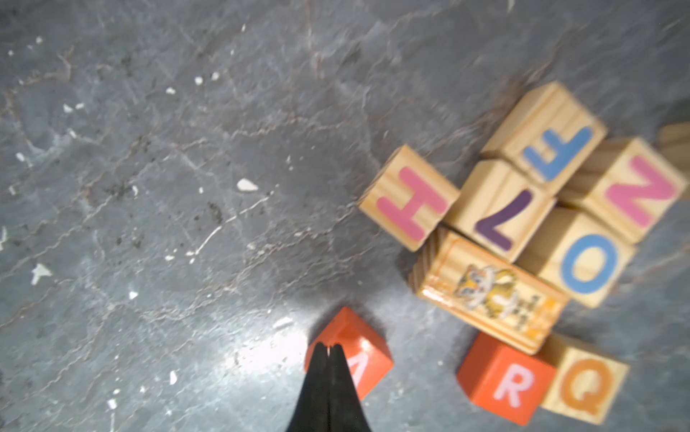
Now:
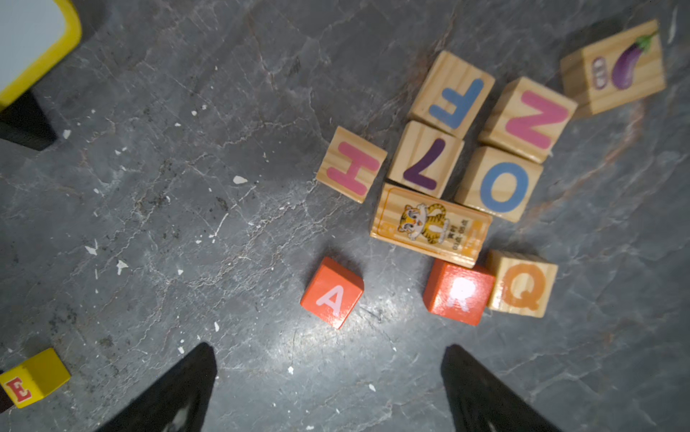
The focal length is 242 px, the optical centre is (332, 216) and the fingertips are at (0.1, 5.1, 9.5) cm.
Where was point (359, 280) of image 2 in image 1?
[384, 345]
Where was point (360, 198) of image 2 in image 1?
[413, 245]
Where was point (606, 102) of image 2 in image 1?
out of view
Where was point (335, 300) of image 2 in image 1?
[354, 372]
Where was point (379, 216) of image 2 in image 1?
[434, 272]
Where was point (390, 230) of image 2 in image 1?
[443, 292]
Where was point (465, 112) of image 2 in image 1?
[564, 163]
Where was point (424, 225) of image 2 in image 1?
[488, 294]
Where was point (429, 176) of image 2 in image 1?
[507, 233]
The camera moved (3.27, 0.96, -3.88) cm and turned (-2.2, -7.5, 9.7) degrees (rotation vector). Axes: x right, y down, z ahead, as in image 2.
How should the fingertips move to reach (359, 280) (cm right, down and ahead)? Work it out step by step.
Match in image 1: (384, 345)
Lens distortion: small
With the camera's turn undone = (384, 345) rotated by (2.2, 7.5, -9.7) degrees = (438, 325)
Disparity in x = 438 - 359 = 79 px
Pixels from centre = 438 - 332 = 106 px
Depth = (focal length × move right - pixels from centre × move ahead) / disparity = (242 × 3.27 - 106 × (-3.88)) / 79 = (791.34 - (-411.28)) / 79 = 1202.62 / 79 = 15.2 cm
Right of the camera ≈ 1.7 cm
Down from the camera ≈ 3.8 cm
Offset = (right, down, depth) - fingertips = (1.7, 3.8, 15.2) - (0.1, 5.1, 9.5) = (1.6, -1.3, 5.7) cm
Between the fingers? no
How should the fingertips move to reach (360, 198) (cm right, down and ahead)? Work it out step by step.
Match in image 1: (413, 245)
Lens distortion: small
With the camera's turn undone = (413, 245) rotated by (2.2, 7.5, -9.7) degrees = (453, 219)
Disparity in x = 453 - 360 = 93 px
Pixels from centre = 453 - 332 = 121 px
Depth = (focal length × move right - pixels from centre × move ahead) / disparity = (242 × 3.27 - 121 × (-3.88)) / 93 = (791.34 - (-469.48)) / 93 = 1260.82 / 93 = 13.6 cm
Right of the camera = (x - centre x) × depth / focal length = (360 - 332) × 13.6 / 242 = 1.6 cm
Down from the camera = (y - centre y) × depth / focal length = (198 - 216) × 13.6 / 242 = -1.0 cm
Offset = (right, down, depth) - fingertips = (1.6, -1.0, 13.6) - (0.1, 5.1, 9.5) = (1.5, -6.1, 4.1) cm
Between the fingers? no
